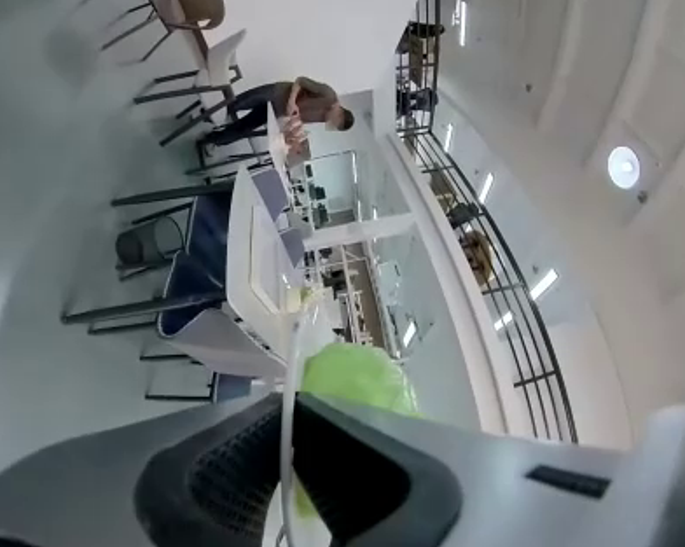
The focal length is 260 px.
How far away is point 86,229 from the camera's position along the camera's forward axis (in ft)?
2.64

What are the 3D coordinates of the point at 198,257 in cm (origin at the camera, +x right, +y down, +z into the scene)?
(-63.1, -6.8, 104.8)

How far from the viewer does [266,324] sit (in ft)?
2.96

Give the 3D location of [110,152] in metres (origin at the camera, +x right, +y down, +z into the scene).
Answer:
(-1.180, -0.641, 0.970)

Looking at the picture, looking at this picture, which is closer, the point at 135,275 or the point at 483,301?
the point at 135,275

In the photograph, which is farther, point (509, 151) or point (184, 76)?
point (509, 151)

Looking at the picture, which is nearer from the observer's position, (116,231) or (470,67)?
(116,231)

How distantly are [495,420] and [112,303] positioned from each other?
359.2 centimetres

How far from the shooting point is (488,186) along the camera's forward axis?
20.557 feet

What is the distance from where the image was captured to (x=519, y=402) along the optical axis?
268.4 cm

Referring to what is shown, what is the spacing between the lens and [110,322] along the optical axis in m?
0.89

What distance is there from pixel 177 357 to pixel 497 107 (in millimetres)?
7783

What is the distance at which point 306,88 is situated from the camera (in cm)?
195.6

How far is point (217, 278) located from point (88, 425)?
873 millimetres

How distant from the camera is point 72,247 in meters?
0.73

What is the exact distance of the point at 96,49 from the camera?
0.78 metres

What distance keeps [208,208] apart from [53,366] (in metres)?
0.96

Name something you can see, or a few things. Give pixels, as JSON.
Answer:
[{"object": "vegetable", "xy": [357, 380]}, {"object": "dish", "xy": [287, 409]}]
